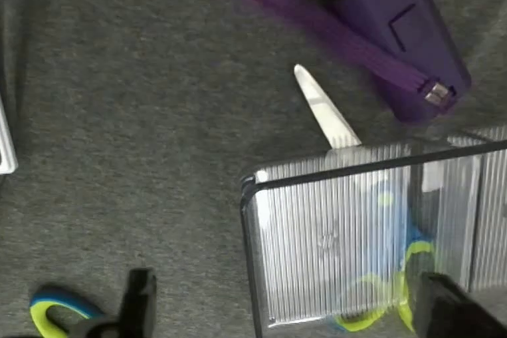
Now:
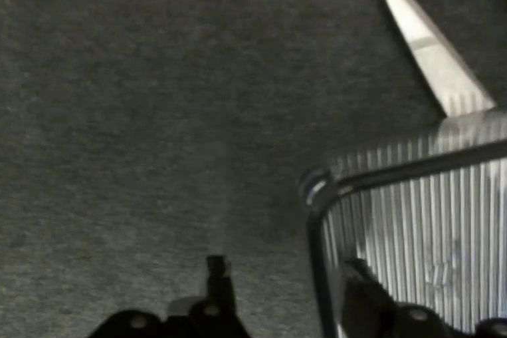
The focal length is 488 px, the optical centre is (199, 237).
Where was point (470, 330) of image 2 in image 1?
[345, 278]
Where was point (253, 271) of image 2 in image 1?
[210, 229]
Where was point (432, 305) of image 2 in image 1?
[322, 261]
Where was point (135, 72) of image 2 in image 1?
[146, 100]
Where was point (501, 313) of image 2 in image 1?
[363, 268]
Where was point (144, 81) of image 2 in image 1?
[151, 106]
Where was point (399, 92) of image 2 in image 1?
[303, 125]
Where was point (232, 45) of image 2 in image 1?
[206, 90]
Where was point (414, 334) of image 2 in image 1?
on the gripper
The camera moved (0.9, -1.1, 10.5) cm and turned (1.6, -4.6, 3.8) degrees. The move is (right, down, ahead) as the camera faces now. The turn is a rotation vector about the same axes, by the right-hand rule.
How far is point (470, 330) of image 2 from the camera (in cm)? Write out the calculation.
Same point in image 1: (345, 278)
Lens distortion: small
Without the rotation = (345, 278) rotated by (-1.6, 4.6, -3.8) degrees = (392, 282)
Shift in x = 392 - 470 = -78 px
Pixels from centre = 392 - 199 = 193 px
Depth = (focal length * move right - pixels from centre * move ahead) / shift = (488 * 0.9 - 193 * 10.5) / (-78) = (439.2 - 2026.5) / (-78) = -1587.3 / (-78) = 20.3 cm
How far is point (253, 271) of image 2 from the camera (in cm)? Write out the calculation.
Same point in image 1: (210, 229)
Lens distortion: small
Without the rotation = (210, 229) rotated by (-1.6, 4.6, -3.8) degrees = (249, 241)
Shift in y = 241 - 271 = -30 px
Pixels from centre = 241 - 237 = 4 px
Depth = (focal length * move down - pixels from centre * move ahead) / shift = (488 * (-1.1) - 4 * 10.5) / (-30) = (-536.8 - 42) / (-30) = -578.8 / (-30) = 19.3 cm
